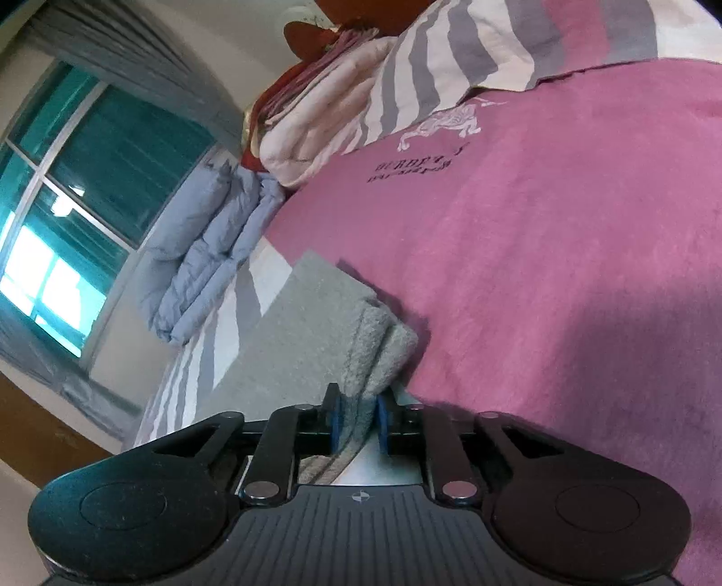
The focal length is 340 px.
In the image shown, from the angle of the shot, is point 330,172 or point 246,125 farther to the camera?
point 246,125

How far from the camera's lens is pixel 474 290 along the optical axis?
5.74 inches

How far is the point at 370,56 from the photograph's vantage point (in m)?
0.68

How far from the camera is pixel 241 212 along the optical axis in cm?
79.4

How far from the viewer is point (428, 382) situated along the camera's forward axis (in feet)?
0.45

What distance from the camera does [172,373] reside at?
2.555 ft

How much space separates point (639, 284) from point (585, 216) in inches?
1.75

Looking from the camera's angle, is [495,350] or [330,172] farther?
[330,172]

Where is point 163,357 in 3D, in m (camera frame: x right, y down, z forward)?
(-1.110, 0.254, 1.602)

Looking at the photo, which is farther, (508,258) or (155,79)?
(155,79)

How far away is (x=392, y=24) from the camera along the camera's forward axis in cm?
64.4

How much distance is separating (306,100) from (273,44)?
86.9 centimetres

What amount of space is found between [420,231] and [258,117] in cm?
70.4

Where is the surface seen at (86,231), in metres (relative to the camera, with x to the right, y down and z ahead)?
(-1.526, -0.443, 1.336)

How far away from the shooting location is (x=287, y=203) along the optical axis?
75.3 centimetres

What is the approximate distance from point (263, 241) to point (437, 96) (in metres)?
0.49

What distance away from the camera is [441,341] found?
14.4 centimetres
